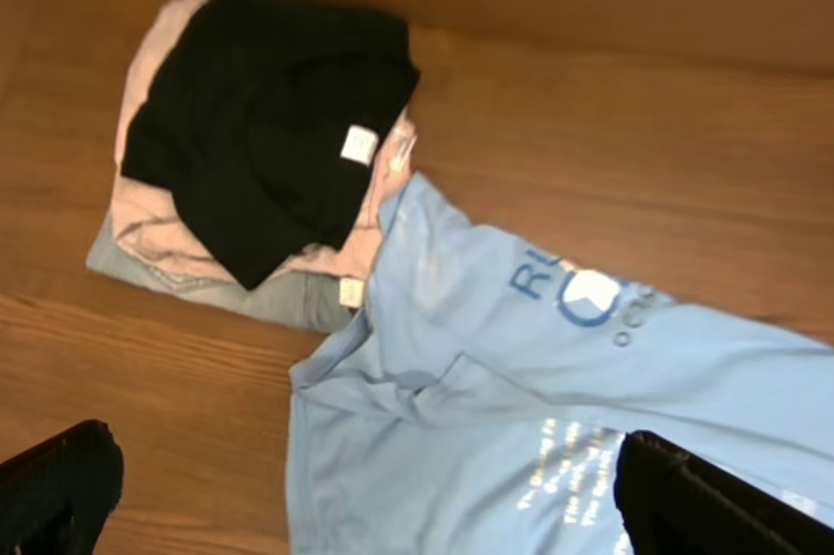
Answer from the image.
> Along the horizontal axis, is the blue T-shirt @ [509, 357] to the left of the gripper?
Nope.
> what move in the camera's directions, left/right, up/down and forward/back, gets the blue T-shirt @ [509, 357] to where the white tag @ [360, 140] is? Answer in centimetres.
left: 13.7, up: 19.0, back: 4.6
